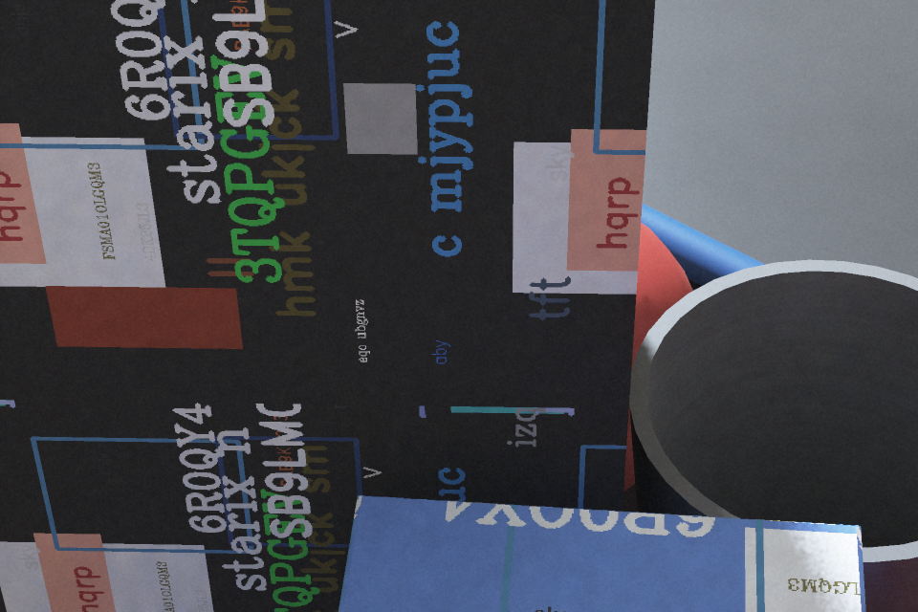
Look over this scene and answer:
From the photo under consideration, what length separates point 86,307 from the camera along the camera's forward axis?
1.014ft

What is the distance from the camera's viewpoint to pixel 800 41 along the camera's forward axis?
61.5 cm

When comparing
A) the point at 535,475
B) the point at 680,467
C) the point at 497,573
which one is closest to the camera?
the point at 497,573

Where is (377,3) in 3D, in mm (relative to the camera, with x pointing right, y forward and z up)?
(-10, 270, 39)

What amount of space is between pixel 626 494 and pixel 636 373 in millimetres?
130

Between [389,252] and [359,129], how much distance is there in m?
0.023

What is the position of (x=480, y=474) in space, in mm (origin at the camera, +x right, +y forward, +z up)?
(3, 332, -27)

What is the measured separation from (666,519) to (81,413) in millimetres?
91

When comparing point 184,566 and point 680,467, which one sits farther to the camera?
point 680,467

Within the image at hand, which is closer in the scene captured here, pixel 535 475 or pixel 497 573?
pixel 497 573

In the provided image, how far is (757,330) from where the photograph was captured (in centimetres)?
38.7

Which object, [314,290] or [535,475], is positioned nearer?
[314,290]

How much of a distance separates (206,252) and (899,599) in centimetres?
12.7

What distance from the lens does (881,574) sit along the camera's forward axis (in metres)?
0.335

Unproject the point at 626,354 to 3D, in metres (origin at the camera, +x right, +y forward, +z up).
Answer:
(0.025, 0.312, -0.007)

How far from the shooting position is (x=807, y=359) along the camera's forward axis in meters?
0.394

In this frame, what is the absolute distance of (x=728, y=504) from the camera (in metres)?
0.412

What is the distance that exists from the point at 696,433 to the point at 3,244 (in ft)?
0.484

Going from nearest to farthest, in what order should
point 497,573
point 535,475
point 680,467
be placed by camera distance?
point 497,573 → point 535,475 → point 680,467

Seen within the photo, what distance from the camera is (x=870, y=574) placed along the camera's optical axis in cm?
33.5

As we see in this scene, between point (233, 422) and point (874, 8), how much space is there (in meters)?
0.356

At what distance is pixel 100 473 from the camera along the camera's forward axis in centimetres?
33.5

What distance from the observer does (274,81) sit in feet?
0.916
